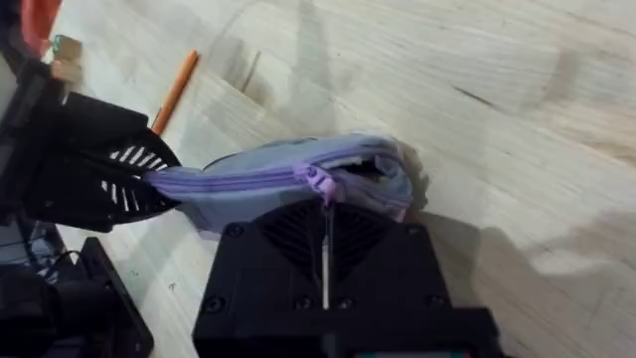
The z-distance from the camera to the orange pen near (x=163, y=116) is 442 millimetres.
